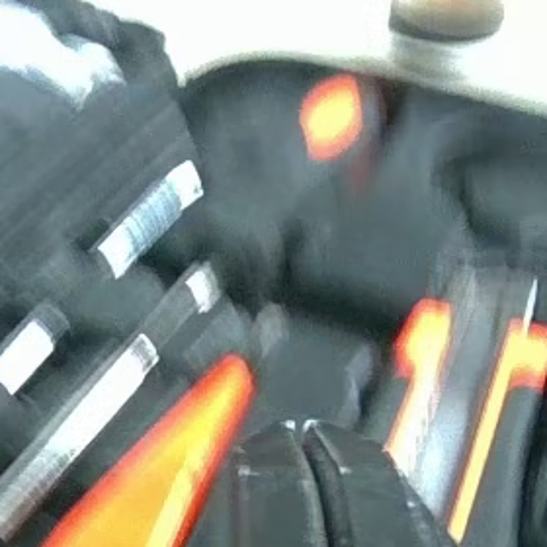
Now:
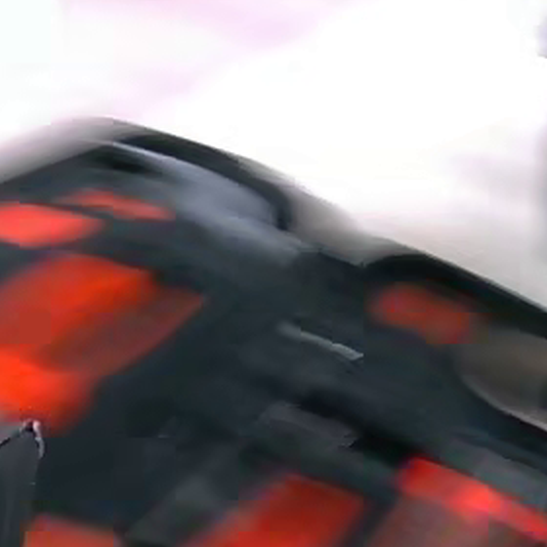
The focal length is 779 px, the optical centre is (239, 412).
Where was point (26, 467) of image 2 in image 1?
on the gripper
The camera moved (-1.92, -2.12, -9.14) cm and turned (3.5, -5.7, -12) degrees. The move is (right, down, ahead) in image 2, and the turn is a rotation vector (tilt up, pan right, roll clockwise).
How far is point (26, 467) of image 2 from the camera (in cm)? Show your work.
In image 1: it moves with the camera, so can't triangulate
Estimated depth ≈ 9.8 cm
